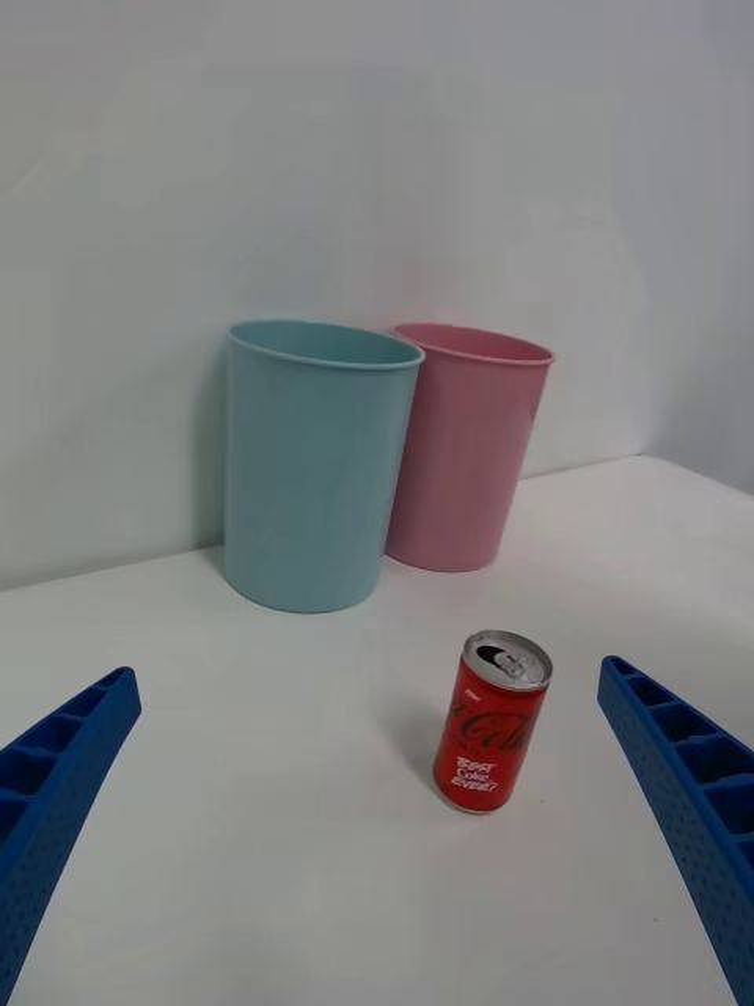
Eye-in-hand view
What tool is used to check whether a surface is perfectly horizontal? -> A spirit level
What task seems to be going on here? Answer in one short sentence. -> The gripper seems to be about to pick up an item, perhaps to drop it into one of the bins.
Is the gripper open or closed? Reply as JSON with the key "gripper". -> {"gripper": "open"}
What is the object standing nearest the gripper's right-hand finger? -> It is a red Coca-Cola drink can with its top opened.
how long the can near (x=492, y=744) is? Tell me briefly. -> In the real world, the longest dimension of the can near (x=492, y=744) is about 11.4 centimetres.
